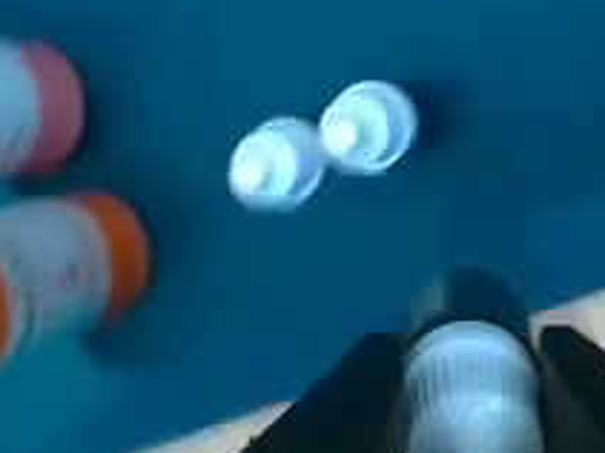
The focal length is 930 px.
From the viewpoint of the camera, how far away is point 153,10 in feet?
0.788

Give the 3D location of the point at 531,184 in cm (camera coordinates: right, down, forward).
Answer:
(5.4, -1.0, 21.2)

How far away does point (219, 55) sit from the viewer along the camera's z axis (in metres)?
0.236

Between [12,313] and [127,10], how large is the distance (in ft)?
0.289

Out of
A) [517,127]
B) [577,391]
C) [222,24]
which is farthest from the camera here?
[222,24]

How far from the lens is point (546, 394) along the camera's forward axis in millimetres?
94

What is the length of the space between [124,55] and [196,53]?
20mm

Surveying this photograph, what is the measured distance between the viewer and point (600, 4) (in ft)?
0.659

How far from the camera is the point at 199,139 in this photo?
0.791 ft

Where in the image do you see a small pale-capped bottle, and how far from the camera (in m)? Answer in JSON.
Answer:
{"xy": [471, 405], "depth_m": 0.092}

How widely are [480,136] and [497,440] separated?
5.28 inches

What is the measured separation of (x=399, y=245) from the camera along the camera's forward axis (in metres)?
0.225

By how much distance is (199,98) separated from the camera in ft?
0.786

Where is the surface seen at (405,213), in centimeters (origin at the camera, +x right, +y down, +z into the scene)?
(2.5, -0.3, 22.4)

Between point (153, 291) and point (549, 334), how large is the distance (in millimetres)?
163

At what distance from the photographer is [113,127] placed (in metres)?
0.249

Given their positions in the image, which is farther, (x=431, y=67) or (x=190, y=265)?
(x=190, y=265)

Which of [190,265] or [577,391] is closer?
[577,391]
